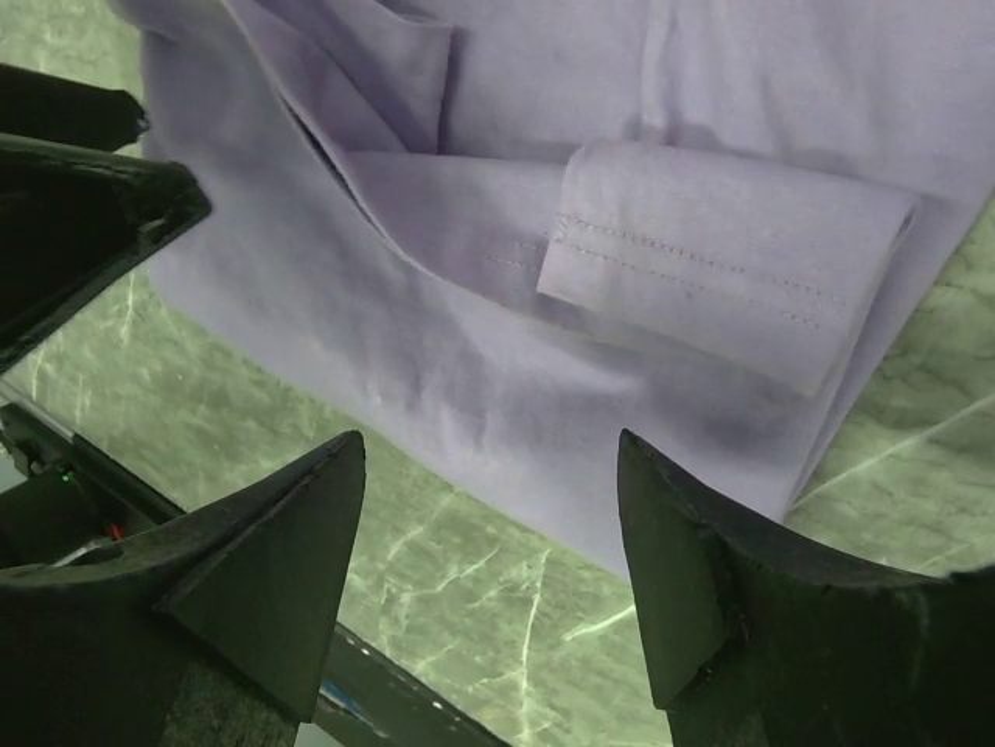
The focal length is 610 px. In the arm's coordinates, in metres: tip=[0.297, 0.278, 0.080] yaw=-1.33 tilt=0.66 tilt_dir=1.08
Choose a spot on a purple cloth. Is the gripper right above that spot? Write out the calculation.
Purple cloth: at (523, 229)
Going straight down, the gripper lands at: (575, 368)
Offset right in the picture ≈ -0.018 m
Offset up in the picture ≈ 0.041 m
Picture right, in the arm's axes = (cos(yaw), sin(yaw)) = (cos(-1.33), sin(-1.33)) = (0.238, -0.971)
Picture up, in the arm's axes = (-sin(yaw), cos(yaw)) = (0.971, 0.238)
Move = offset right × picture right + offset up × picture up = -0.018 × (0.238, -0.971) + 0.041 × (0.971, 0.238) = (0.036, 0.027) m
Target = tip + move = (0.297, 0.278) + (0.036, 0.027) = (0.333, 0.305) m
Length of the move = √(0.036² + 0.027²) = 0.045 m
Lined up (within 0.02 m)? 0.045 ≥ 0.02, so no
